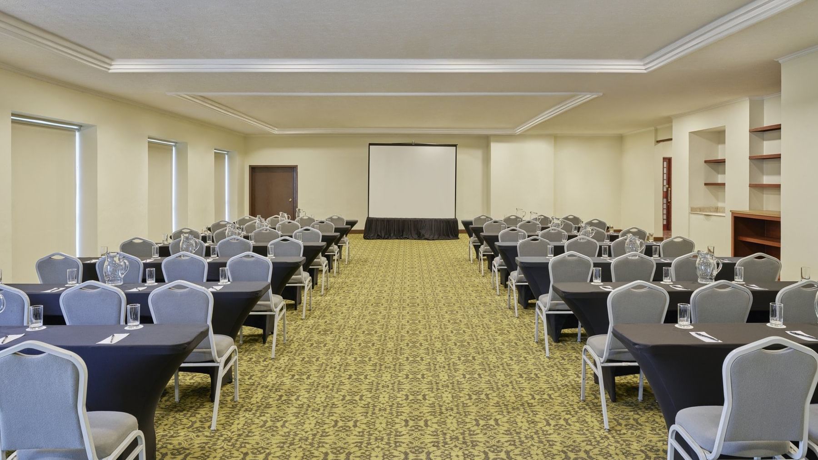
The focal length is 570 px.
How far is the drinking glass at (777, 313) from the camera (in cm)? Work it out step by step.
Opposite edges: (776, 302), (776, 327)
Real size ≈ 15.6 cm
Size in the image = 327 − 302 = 25 px
Depth = focal length × real size ÷ size in the image = 570 × 15.6 ÷ 25 = 355.7 cm
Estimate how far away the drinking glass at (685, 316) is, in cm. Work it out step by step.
Opposite edges: (683, 303), (683, 328)
Real size ≈ 15.3 cm
Size in the image = 328 − 303 = 25 px
Depth = focal length × real size ÷ size in the image = 570 × 15.3 ÷ 25 = 348.8 cm
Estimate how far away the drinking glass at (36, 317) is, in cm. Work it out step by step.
Opposite edges: (36, 305), (36, 330)
Real size ≈ 14.7 cm
Size in the image = 330 − 305 = 25 px
Depth = focal length × real size ÷ size in the image = 570 × 14.7 ÷ 25 = 335.2 cm
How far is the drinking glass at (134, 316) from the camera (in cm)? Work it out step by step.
Opposite edges: (133, 303), (133, 329)
Real size ≈ 15.2 cm
Size in the image = 329 − 303 = 26 px
Depth = focal length × real size ÷ size in the image = 570 × 15.2 ÷ 26 = 333.2 cm
